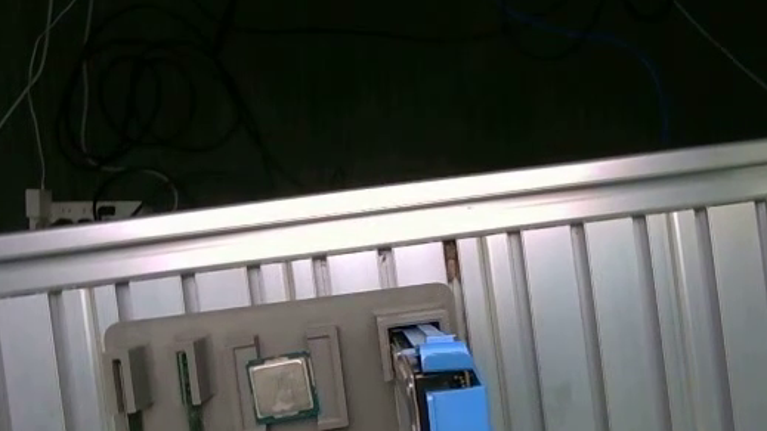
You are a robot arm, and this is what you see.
To set a sponge in the same half of the image as the green memory strip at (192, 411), should the robot put it in the right or left half?
[a] right [b] left
b
Where, right or left, would the green memory strip be in a top-bottom flipped copy of the picture?
[a] right [b] left
b
